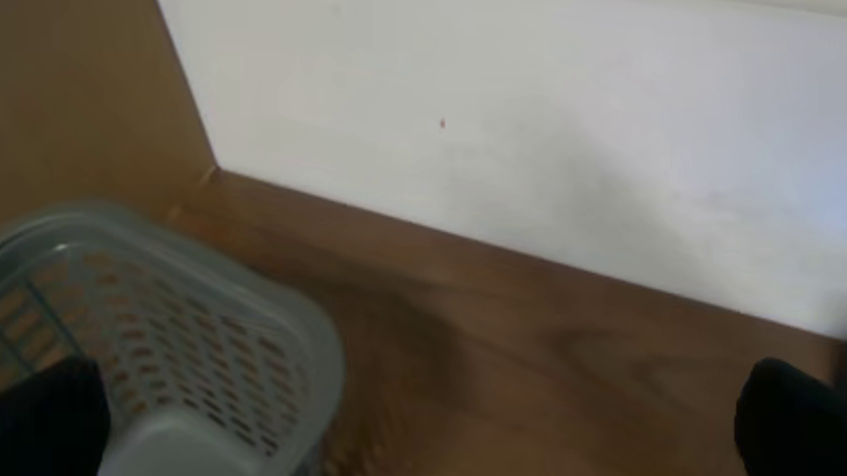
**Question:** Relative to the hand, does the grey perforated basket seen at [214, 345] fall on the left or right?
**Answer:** left

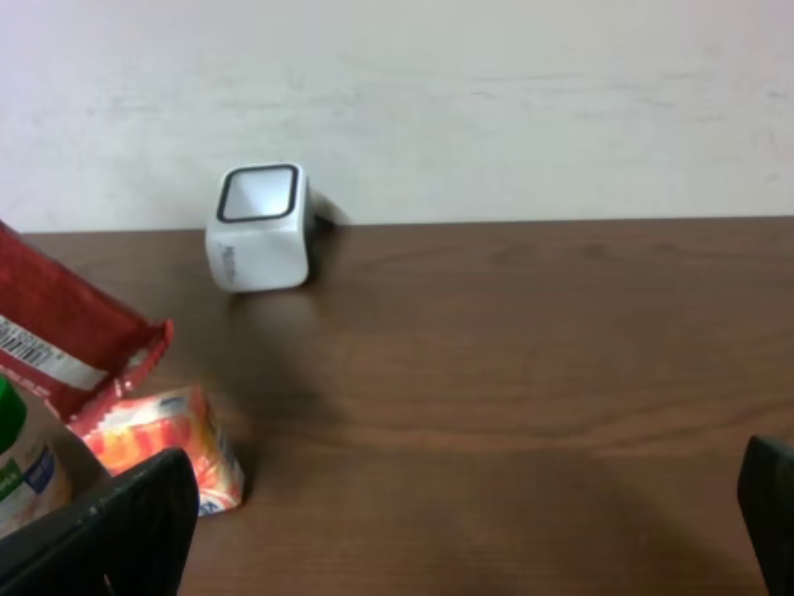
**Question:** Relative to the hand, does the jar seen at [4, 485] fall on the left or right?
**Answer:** left

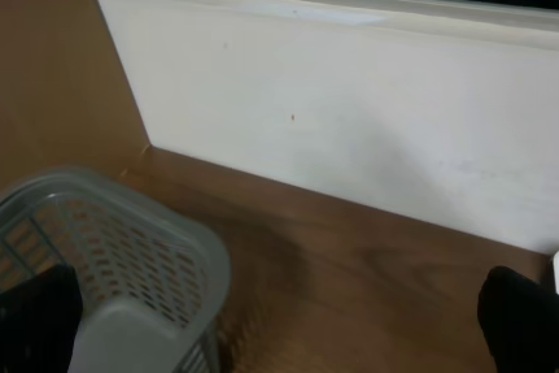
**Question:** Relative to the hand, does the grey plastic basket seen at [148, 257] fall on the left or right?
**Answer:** left

